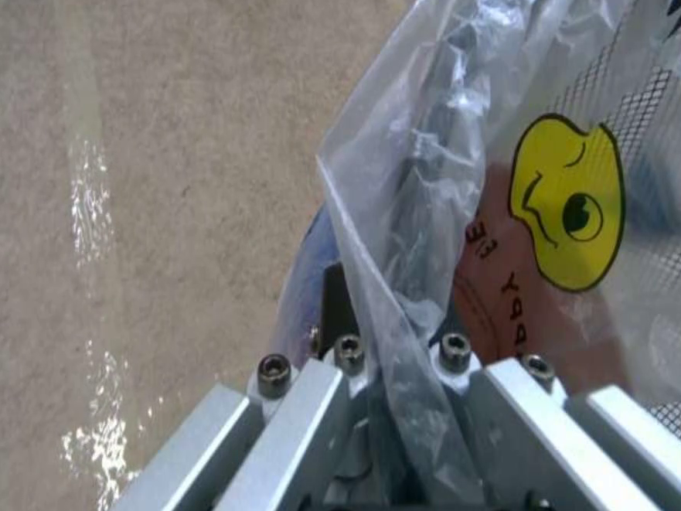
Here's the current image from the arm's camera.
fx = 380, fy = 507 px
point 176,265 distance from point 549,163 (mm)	403
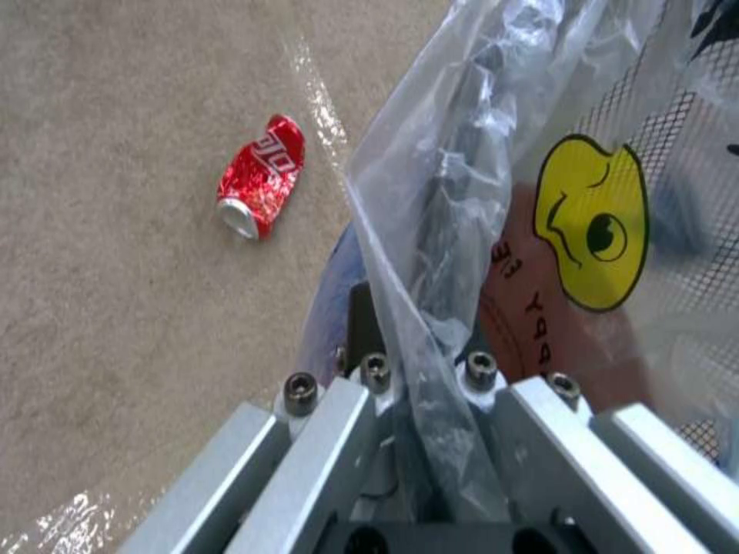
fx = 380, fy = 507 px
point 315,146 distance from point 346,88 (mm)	107
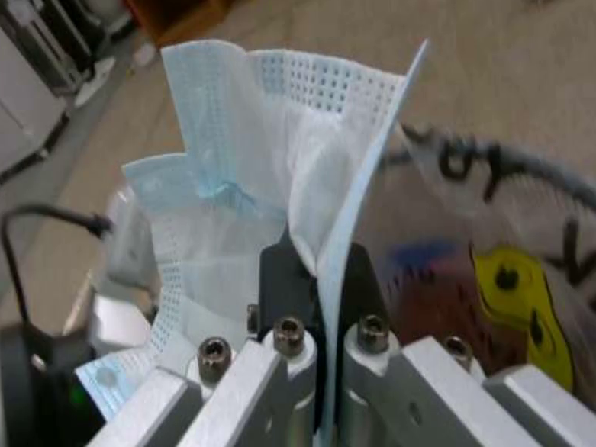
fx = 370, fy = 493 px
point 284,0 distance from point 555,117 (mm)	1093
